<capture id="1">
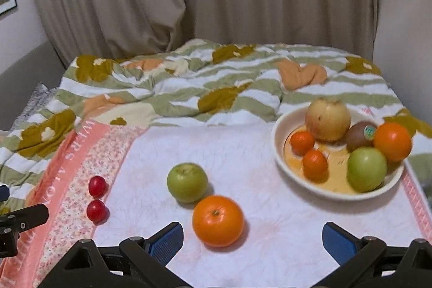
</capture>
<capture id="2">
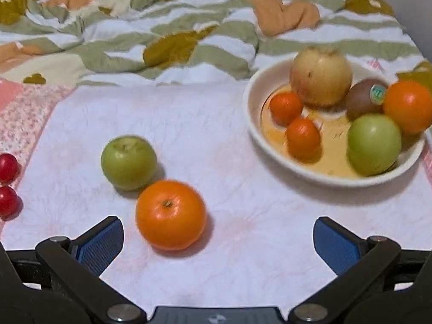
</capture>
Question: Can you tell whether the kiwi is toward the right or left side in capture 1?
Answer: right

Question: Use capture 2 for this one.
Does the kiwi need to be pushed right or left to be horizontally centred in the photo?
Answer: left

